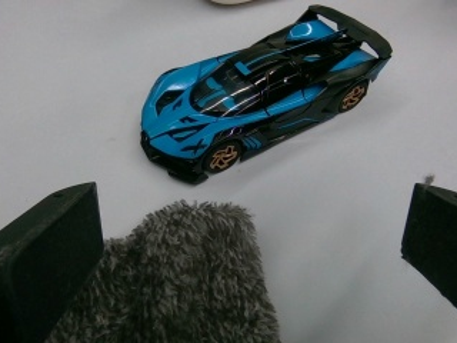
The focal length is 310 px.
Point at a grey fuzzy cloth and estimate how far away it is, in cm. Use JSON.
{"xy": [186, 279], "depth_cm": 10.9}
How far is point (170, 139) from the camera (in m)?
0.164
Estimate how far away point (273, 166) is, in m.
0.173
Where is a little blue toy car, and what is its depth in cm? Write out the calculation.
Pixel: (264, 89)
Endpoints: (143, 146), (377, 33)
Apparent size = √((377 − 143)² + (146 − 33)²) = 260 px
Actual size ≈ 15.5 cm
Distance from the camera = focal length × actual size ÷ apparent size = 310 × 15.5 ÷ 260 = 18.5 cm
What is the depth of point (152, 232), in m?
0.117
